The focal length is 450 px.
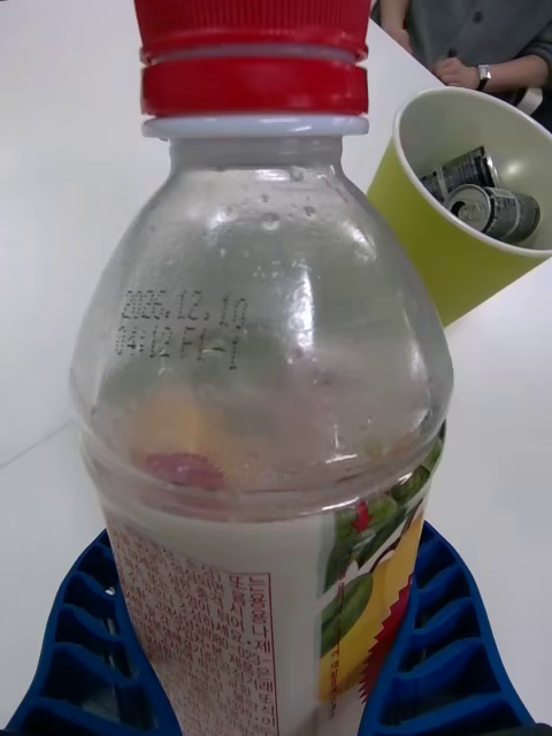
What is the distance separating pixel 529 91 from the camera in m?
1.25

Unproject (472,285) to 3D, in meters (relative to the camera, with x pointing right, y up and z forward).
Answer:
(0.188, 0.081, 0.428)

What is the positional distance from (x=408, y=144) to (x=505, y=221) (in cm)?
12.9

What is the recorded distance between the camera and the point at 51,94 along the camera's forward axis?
607 millimetres

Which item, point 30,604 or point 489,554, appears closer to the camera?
point 30,604

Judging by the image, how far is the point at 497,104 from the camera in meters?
0.46

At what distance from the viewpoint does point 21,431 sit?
42.9 centimetres

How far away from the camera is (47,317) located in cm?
48.0

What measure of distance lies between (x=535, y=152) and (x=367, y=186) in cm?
26.8

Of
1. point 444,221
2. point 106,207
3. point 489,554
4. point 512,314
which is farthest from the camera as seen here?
point 512,314

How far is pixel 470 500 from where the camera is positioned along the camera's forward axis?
1.693 feet

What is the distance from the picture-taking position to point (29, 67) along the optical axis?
0.62 m

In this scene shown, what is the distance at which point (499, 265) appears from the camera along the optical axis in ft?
1.28

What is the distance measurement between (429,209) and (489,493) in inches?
13.35

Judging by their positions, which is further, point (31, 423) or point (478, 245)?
point (31, 423)

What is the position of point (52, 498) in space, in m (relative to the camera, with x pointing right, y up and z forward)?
(-0.204, -0.118, 0.412)

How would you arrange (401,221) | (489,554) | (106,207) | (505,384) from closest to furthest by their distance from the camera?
(401,221) → (489,554) → (106,207) → (505,384)

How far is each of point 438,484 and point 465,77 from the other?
124.8cm

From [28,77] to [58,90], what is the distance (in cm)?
4.1

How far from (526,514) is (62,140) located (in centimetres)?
73.8

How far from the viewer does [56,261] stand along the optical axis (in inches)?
20.07

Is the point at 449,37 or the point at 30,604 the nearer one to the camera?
the point at 30,604

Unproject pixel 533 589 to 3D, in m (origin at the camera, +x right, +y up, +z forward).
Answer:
(0.284, -0.240, 0.491)
